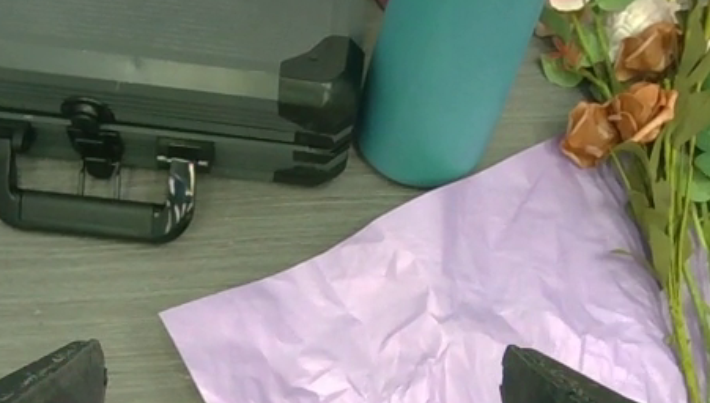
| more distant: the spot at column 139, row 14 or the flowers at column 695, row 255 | The flowers at column 695, row 255 |
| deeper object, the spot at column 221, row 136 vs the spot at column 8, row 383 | The spot at column 221, row 136 |
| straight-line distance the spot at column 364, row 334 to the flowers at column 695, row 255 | 254 millimeters |
